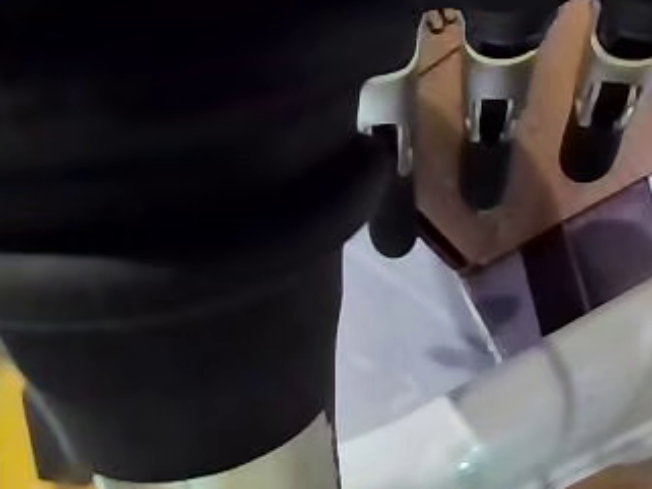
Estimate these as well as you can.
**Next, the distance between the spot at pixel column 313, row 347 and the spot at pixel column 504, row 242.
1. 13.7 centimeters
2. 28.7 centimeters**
1

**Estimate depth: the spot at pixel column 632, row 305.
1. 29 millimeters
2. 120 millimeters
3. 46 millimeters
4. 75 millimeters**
2

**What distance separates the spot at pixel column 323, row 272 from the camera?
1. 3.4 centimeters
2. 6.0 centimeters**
2

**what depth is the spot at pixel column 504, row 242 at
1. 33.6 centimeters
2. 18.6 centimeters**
2

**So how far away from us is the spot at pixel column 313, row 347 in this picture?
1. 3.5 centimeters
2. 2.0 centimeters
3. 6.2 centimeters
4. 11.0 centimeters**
3

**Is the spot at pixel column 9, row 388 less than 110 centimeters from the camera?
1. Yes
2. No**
1

